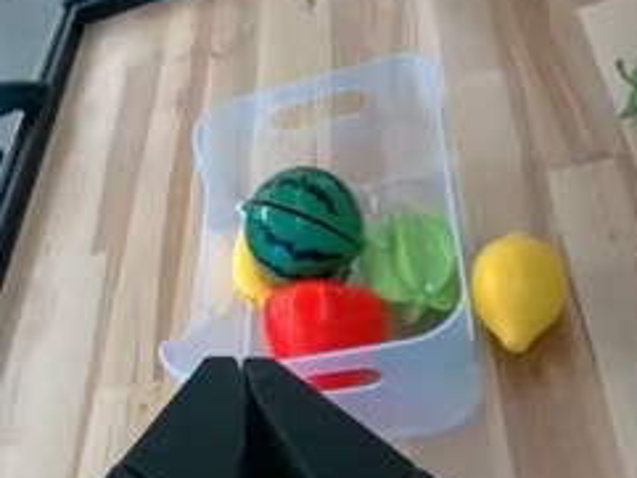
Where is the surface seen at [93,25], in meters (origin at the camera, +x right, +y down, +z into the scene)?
(-0.211, -0.201, 0.784)

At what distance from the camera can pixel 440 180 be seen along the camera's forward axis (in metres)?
0.51

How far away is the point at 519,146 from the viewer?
51.4 cm

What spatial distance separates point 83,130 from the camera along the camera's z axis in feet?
2.20

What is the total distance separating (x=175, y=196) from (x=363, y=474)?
0.52 metres

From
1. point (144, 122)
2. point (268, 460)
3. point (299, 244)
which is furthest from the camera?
point (144, 122)

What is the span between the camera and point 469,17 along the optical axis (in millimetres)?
616

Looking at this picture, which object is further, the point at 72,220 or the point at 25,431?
the point at 72,220

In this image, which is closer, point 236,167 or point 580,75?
point 580,75

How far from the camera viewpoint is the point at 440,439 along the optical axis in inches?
15.71

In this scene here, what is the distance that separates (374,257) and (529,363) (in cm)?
9.2

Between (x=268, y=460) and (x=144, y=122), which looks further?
(x=144, y=122)

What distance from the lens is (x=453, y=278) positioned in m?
0.44

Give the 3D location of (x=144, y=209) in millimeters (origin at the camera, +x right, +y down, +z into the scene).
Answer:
(-121, -20, 580)

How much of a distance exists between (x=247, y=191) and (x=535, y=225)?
18.6 centimetres

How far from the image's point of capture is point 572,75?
0.54 meters

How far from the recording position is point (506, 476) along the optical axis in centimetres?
37.7

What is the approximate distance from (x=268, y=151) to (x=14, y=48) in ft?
7.13

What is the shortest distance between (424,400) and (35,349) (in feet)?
0.84

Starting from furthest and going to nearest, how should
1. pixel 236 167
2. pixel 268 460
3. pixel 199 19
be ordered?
pixel 199 19 → pixel 236 167 → pixel 268 460

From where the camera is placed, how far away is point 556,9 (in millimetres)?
589

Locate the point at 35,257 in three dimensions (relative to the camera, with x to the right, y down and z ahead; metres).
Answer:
(-0.199, 0.013, 0.580)

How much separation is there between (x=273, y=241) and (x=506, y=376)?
0.13 meters
